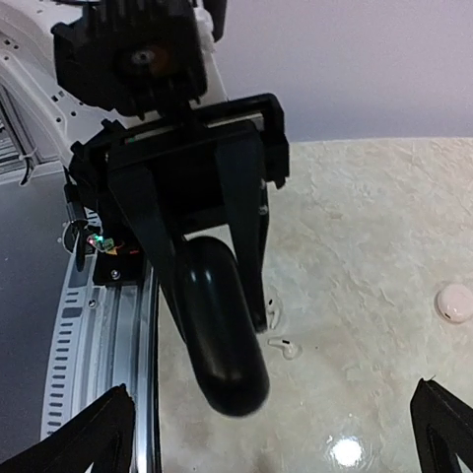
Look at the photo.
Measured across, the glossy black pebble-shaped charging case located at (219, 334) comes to 1 inch.
